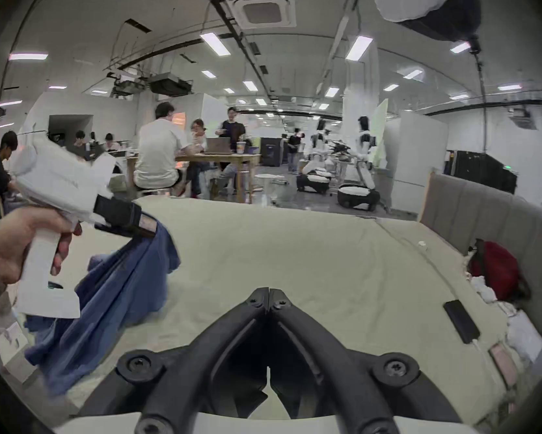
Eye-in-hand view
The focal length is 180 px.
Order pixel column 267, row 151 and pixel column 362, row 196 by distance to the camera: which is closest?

pixel column 362, row 196

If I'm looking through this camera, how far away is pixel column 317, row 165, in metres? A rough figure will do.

approx. 3.7 m

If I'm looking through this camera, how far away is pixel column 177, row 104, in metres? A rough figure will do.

approx. 5.9 m

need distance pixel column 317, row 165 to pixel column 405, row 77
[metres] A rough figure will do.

approx. 5.8 m

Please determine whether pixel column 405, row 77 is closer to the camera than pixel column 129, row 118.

yes

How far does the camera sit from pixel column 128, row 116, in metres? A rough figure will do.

approx. 5.2 m

